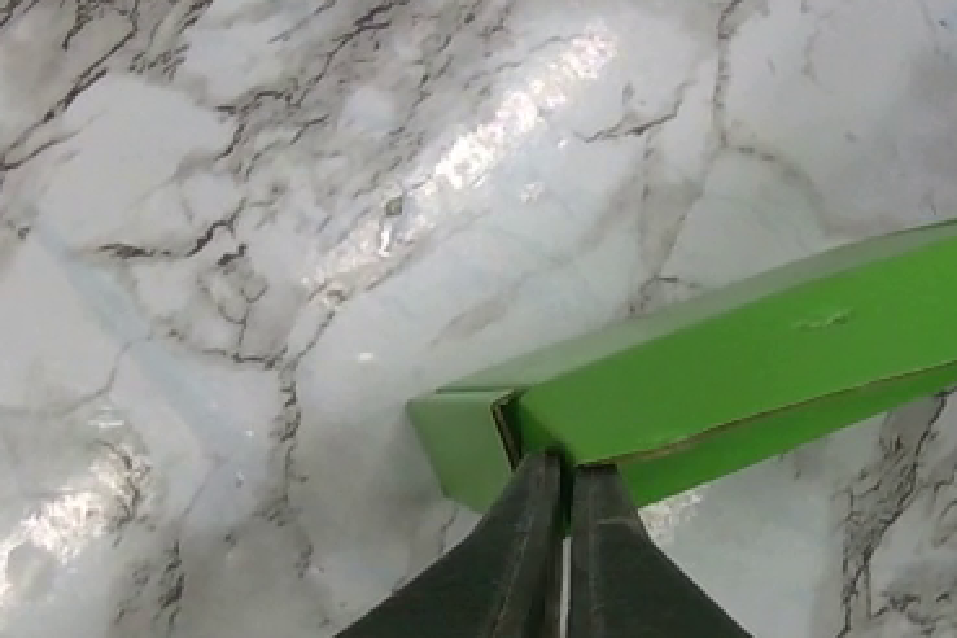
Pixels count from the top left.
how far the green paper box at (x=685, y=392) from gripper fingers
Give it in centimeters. ~2.1 cm
